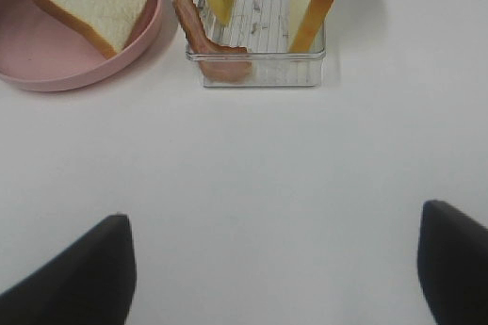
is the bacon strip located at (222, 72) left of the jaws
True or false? true
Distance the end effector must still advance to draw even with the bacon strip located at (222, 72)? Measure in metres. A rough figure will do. approximately 0.35 m
